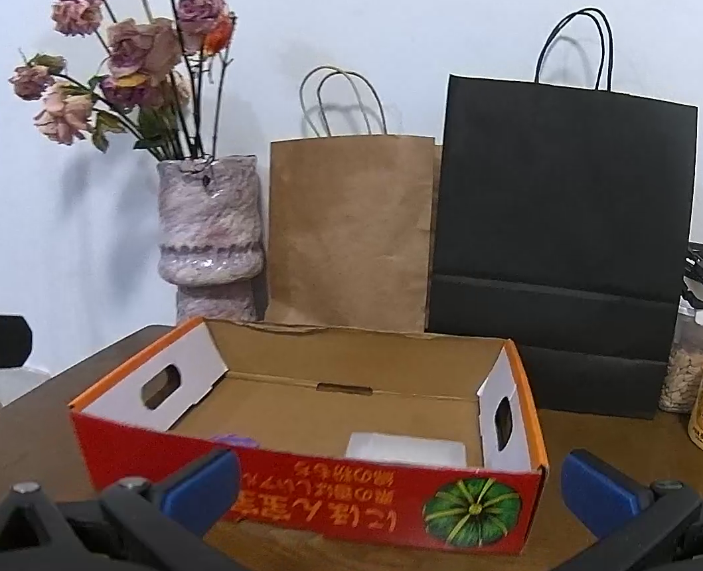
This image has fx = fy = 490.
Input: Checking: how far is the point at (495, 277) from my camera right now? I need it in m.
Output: 0.465 m
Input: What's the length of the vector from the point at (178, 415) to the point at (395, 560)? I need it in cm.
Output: 25.0 cm
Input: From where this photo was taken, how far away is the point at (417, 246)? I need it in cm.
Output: 52.9 cm
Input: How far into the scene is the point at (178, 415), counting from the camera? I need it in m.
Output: 0.429 m
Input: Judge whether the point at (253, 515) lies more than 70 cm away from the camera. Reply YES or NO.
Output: NO
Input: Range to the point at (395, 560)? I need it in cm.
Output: 27.2 cm
